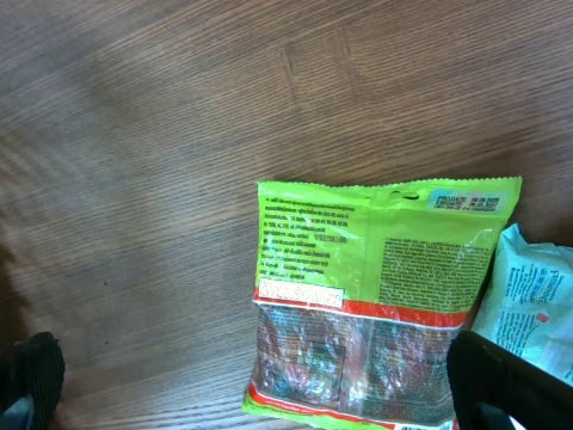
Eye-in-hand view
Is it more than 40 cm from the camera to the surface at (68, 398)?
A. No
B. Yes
A
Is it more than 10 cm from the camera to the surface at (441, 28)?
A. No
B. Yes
B
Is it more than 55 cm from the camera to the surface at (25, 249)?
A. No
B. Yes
A
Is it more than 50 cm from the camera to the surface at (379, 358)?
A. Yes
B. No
B
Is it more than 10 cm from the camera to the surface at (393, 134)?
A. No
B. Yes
B
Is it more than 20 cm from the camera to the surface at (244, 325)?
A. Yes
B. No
A
